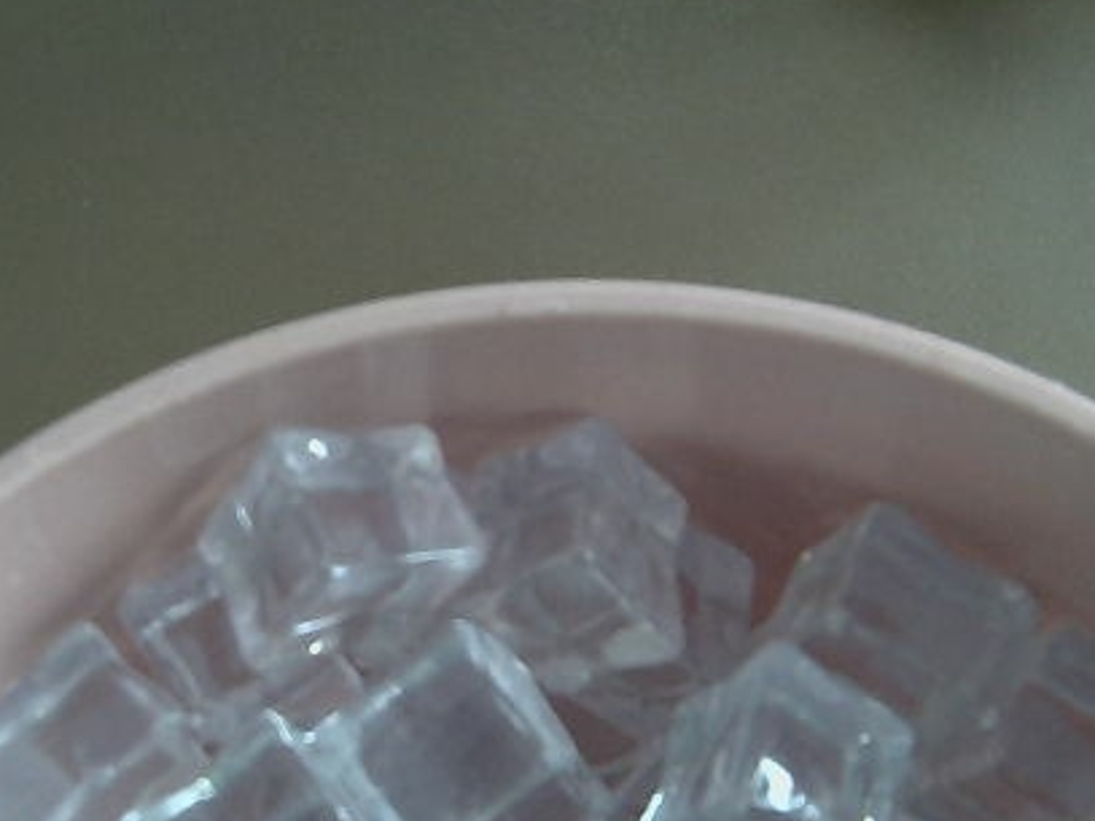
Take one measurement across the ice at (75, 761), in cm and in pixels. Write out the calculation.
Physical size ≈ 2.0 cm
Opposite edges: (14, 687), (121, 815)
Apparent size = sqrt((121 - 14)^2 + (815 - 687)^2) = 167 px
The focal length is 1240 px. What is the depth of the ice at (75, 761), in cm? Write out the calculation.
Depth = focal length * physical size / apparent size = 1240 * 2.0 / 167 = 14.9 cm
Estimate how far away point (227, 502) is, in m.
0.14
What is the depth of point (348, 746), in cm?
15.2
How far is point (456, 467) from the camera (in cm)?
15.2
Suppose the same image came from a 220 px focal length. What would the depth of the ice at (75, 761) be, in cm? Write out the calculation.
Depth = focal length * physical size / apparent size = 220 * 2.0 / 167 = 2.6 cm
